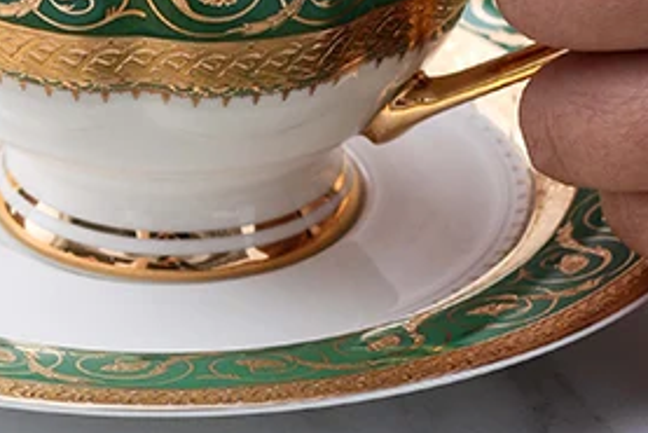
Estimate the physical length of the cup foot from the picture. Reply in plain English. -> End to end, the cup foot spans about 4.8 cm.
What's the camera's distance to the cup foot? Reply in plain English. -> The cup foot lies at roughly 50.3 cm from the camera.
